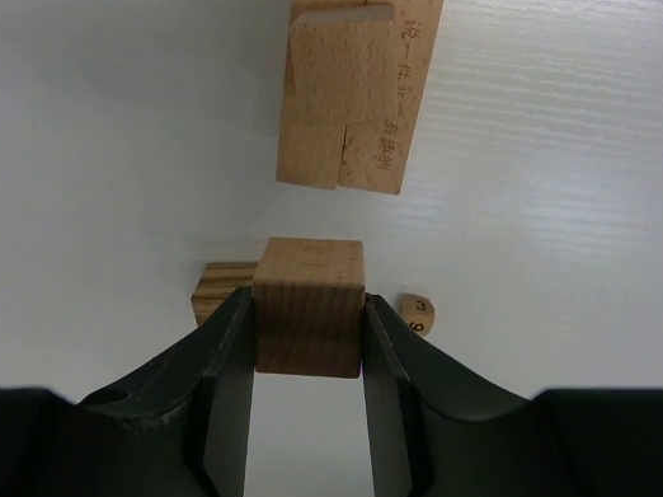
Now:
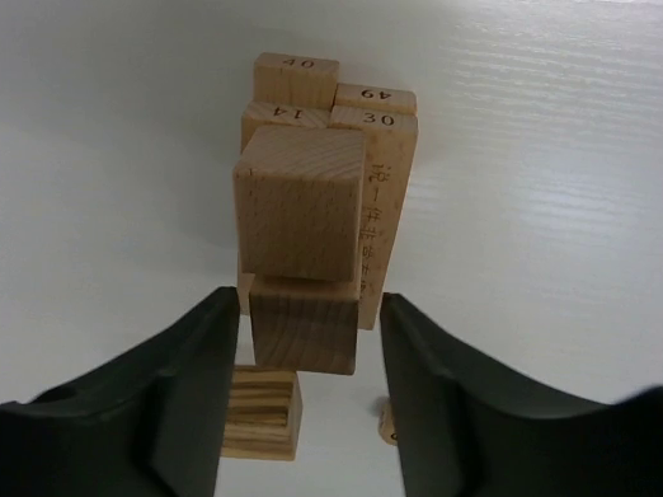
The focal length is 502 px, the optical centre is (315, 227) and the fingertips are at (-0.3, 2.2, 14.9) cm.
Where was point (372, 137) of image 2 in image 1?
out of view
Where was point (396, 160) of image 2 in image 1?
[426, 16]
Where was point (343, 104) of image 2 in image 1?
out of view
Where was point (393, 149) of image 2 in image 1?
[423, 4]
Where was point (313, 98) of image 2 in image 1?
out of view
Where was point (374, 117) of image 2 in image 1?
out of view
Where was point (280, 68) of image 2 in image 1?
out of view
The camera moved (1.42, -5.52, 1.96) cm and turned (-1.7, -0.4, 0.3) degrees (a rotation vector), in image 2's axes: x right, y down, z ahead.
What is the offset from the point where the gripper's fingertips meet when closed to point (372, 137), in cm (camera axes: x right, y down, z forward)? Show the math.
Match in image 1: out of view, so can't triangulate
Estimated depth ≈ 13.8 cm
Right of the camera = (x − centre x) × depth ÷ focal length = (372 − 315) × 13.8 ÷ 502 = 1.6 cm
Down from the camera = (y − centre y) × depth ÷ focal length = (137 − 227) × 13.8 ÷ 502 = -2.5 cm
Offset = (right, down, depth) − fingertips = (1.6, -2.5, 13.8) − (-0.3, 2.2, 14.9) = (1.9, -4.7, -1.1) cm
Would the fingertips close on that exact spot? no
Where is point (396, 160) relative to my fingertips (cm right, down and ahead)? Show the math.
Match in image 1: (426, 16)
Lens distortion: small
Without the rotation = (426, 16) rotated by (1.7, 0.4, -0.3) degrees = (430, -3)
Parallax in y = -3 − 160 = -163 px
Pixels from centre = -3 − 227 = -230 px
Depth = (focal length × move down − pixels from centre × move ahead) ÷ parallax = (502 × (-5.52) − (-230) × 1.96) ÷ (-163) = (-2771.04 − (-450.8)) ÷ (-163) = -2320.24 ÷ (-163) = 14.2 cm
Right of the camera = (x − centre x) × depth ÷ focal length = (396 − 315) × 14.2 ÷ 502 = 2.3 cm
Down from the camera = (y − centre y) × depth ÷ focal length = (160 − 227) × 14.2 ÷ 502 = -1.9 cm
Offset = (right, down, depth) − fingertips = (2.3, -1.9, 14.2) − (-0.3, 2.2, 14.9) = (2.6, -4.1, -0.7) cm
Would the fingertips close on that exact spot? no
